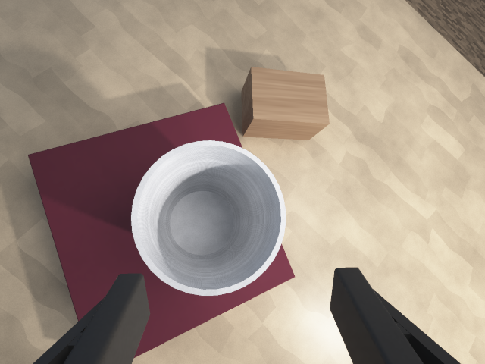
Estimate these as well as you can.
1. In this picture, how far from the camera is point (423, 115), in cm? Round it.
about 36cm
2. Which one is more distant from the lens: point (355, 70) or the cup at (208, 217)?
point (355, 70)
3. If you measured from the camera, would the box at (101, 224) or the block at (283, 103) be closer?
the box
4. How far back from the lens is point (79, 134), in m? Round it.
about 0.26m
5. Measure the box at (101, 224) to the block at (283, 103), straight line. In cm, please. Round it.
about 20cm
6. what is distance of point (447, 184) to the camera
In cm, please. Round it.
about 34cm
